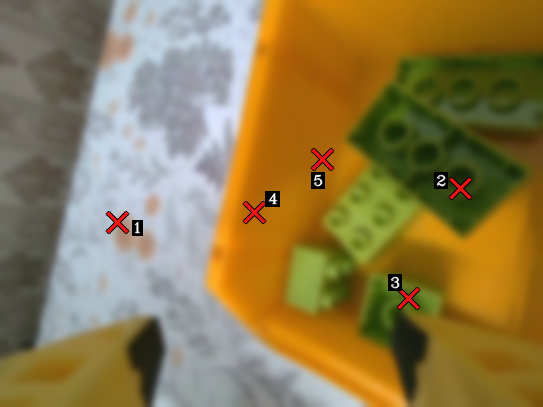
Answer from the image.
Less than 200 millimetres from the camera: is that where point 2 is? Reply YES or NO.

YES

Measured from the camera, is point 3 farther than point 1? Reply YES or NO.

NO

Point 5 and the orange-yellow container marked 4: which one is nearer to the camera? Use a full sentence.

Of point 5 and the orange-yellow container marked 4, the shallower in depth is the orange-yellow container marked 4.

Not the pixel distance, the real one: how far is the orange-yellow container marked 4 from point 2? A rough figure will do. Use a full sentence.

The estimated distance from point 2 to the orange-yellow container marked 4 is 84 millimetres.

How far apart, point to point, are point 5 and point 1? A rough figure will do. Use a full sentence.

From point 5 to point 1 it is 258 millimetres.

